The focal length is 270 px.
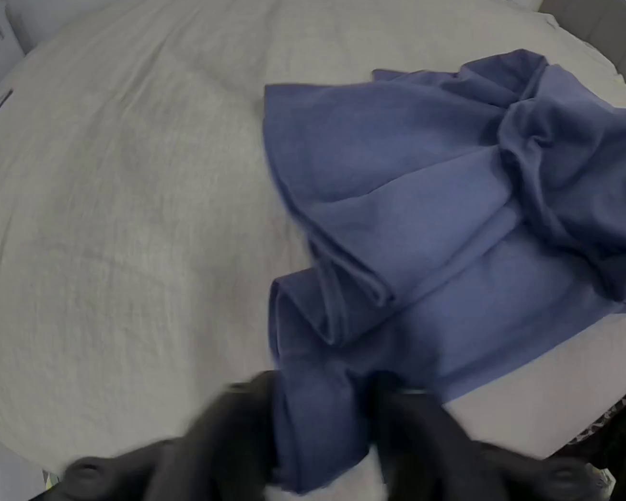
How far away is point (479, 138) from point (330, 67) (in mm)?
135

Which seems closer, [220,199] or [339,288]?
[339,288]

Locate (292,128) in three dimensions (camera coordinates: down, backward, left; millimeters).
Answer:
(-78, -163, 14)

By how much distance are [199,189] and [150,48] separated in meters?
0.252

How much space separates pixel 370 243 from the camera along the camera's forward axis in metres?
0.119

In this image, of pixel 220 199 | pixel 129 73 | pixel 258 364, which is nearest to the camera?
pixel 258 364

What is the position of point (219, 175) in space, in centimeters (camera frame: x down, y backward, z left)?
(-4.3, -14.9, 5.5)

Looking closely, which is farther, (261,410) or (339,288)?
(339,288)

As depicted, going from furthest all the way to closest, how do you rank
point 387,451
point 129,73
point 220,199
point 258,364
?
point 129,73, point 220,199, point 258,364, point 387,451

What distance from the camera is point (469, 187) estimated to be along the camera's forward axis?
133 millimetres

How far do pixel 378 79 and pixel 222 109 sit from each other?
124mm

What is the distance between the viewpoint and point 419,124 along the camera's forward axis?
16.7 centimetres

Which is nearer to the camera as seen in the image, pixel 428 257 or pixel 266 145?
pixel 428 257

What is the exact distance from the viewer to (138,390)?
0.338ft

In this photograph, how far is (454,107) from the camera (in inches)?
6.60

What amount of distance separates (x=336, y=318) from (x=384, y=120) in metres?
0.134

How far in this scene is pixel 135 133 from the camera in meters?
0.165

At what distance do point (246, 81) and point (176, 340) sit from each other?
0.629 feet

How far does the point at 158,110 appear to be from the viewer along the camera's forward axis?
17.5cm

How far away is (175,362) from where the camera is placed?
111 millimetres

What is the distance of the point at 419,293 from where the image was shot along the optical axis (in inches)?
4.94

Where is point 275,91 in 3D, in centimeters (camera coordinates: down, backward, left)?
(-11.7, -17.8, 2.9)

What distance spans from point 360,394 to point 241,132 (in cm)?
16.3
